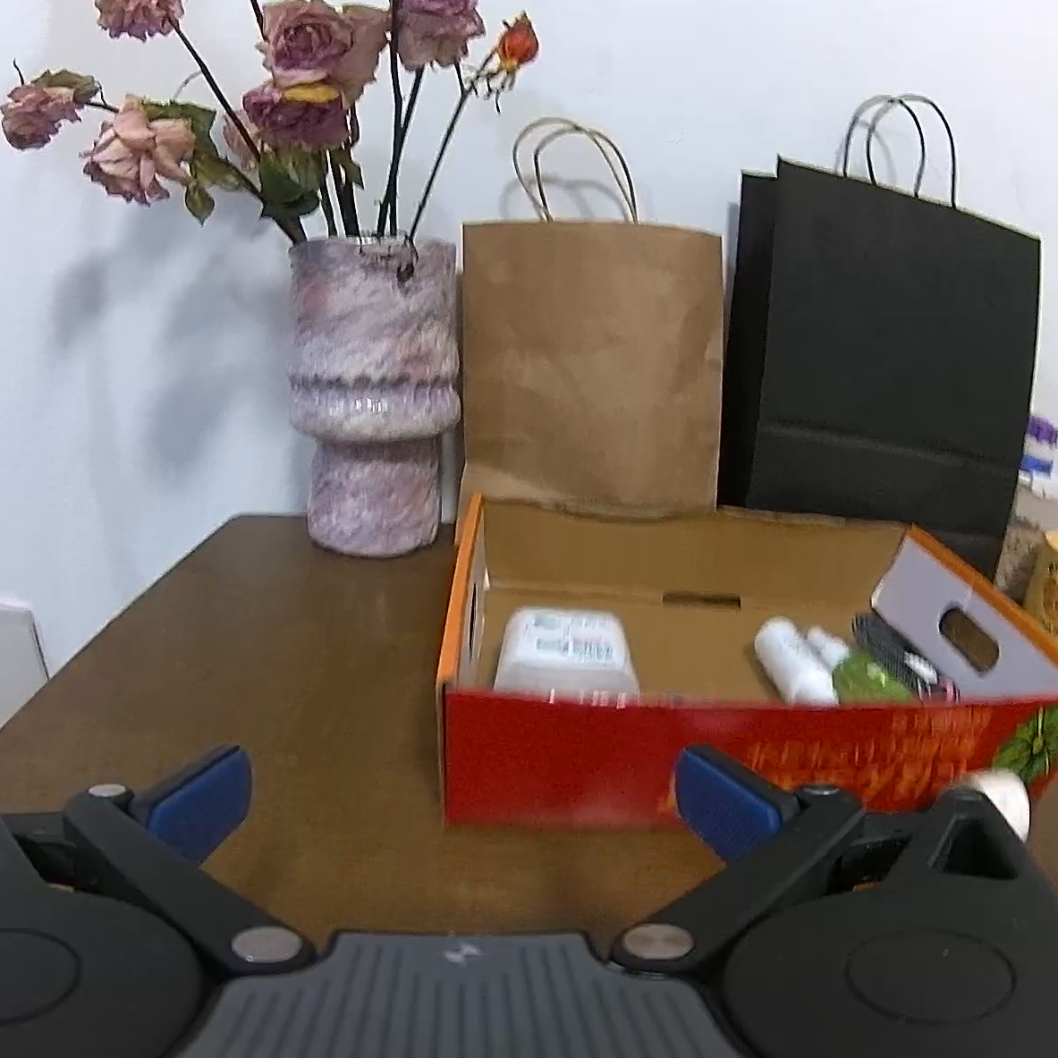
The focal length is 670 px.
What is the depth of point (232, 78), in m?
0.457
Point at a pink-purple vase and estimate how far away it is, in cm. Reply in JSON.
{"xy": [376, 341], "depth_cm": 43.8}
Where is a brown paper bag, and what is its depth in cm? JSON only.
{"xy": [590, 325], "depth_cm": 47.6}
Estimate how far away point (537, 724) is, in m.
0.235
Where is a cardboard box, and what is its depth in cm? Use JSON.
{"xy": [689, 588], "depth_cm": 45.7}
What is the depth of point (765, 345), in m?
0.418
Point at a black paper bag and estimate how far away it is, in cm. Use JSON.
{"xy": [878, 369], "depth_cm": 40.9}
